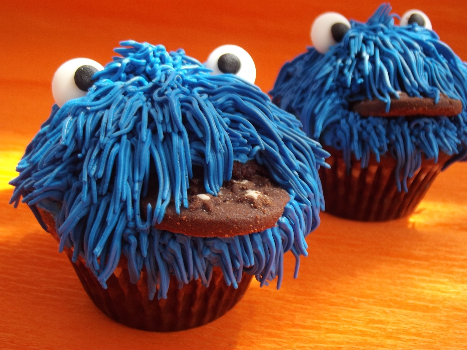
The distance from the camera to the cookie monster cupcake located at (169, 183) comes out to 25 centimetres.
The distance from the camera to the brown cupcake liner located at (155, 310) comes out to 28 centimetres.
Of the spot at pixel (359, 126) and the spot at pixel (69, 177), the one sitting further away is the spot at pixel (359, 126).
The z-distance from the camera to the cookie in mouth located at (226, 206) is 25 centimetres.
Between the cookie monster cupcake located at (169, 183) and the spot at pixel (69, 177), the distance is 3 centimetres.
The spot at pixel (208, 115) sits 25 centimetres from the camera.
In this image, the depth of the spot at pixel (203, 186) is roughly 25 centimetres.
